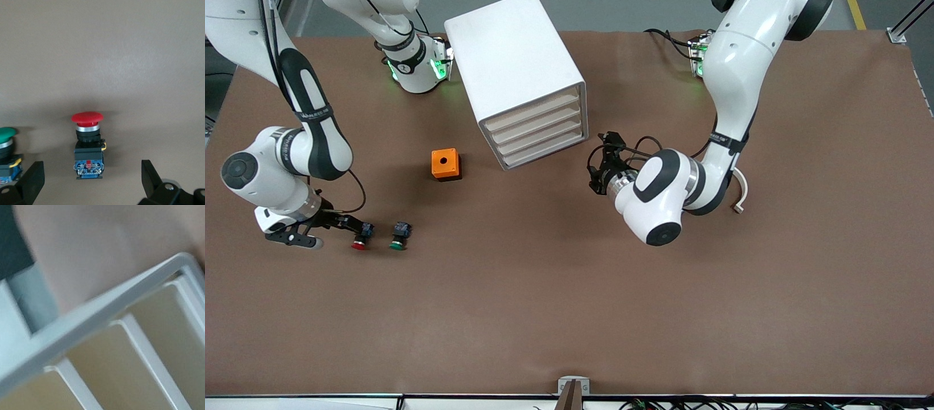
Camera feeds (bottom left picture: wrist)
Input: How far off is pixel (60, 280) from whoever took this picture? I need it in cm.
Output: Around 69.0 cm.
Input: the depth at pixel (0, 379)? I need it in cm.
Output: I'd say 27.2 cm.
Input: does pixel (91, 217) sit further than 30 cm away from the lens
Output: Yep.
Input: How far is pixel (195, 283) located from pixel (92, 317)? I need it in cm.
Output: It comes to 10.7 cm.
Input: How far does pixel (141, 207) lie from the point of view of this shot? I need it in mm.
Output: It's 380 mm away.
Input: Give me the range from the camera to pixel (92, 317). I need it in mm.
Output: Approximately 297 mm.
